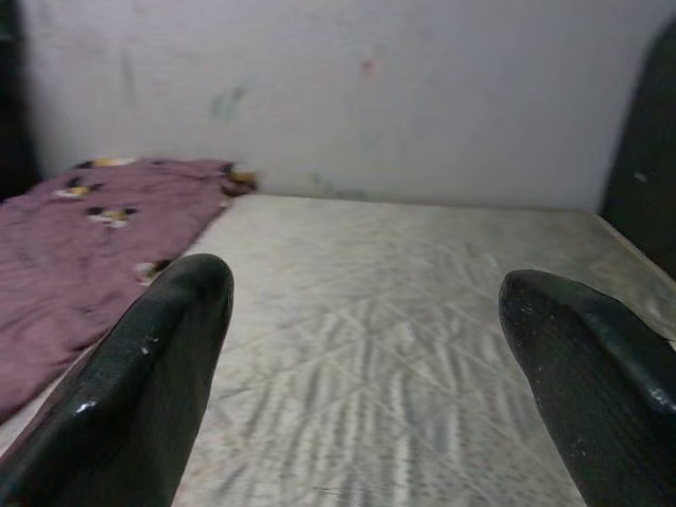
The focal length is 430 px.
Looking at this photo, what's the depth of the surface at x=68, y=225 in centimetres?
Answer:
107.0cm
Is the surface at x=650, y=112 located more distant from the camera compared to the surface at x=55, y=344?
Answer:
yep
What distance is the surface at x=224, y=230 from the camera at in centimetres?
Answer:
111.4cm
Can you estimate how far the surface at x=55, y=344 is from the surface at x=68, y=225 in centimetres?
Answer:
49.1cm
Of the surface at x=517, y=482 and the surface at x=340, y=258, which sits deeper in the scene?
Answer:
the surface at x=340, y=258
